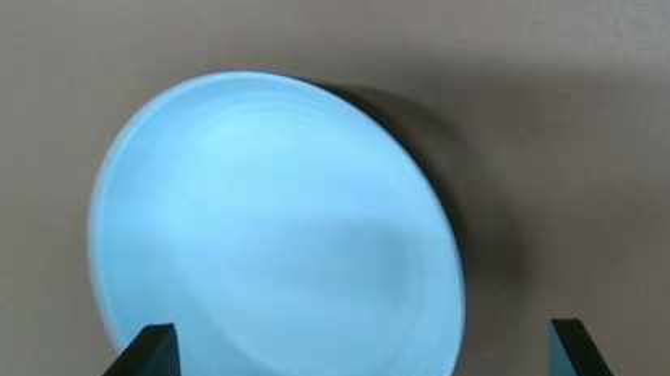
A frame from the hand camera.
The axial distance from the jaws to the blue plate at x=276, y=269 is 155 millimeters.
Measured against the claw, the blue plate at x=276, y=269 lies left.
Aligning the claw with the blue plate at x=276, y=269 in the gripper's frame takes 55 millimeters left and 44 millimeters down.
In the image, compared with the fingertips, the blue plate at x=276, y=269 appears higher.
